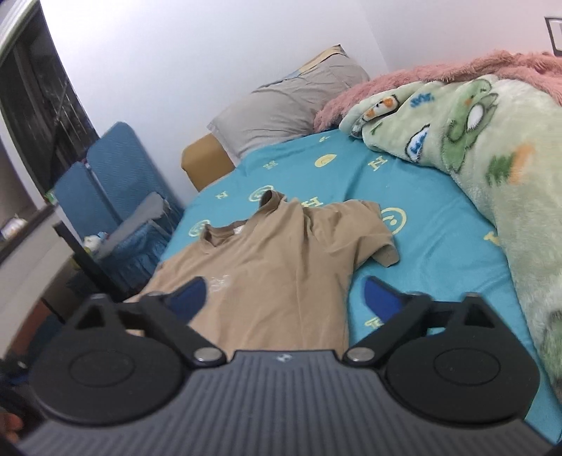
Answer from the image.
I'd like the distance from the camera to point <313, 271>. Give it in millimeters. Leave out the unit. 353
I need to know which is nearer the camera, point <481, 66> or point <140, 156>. point <481, 66>
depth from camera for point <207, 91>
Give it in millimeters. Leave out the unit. 1112
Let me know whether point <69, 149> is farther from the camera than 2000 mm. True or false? False
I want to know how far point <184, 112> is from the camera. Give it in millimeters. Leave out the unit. 1153
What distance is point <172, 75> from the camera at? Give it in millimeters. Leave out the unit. 1057
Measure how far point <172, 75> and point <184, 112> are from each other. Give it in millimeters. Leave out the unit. 209
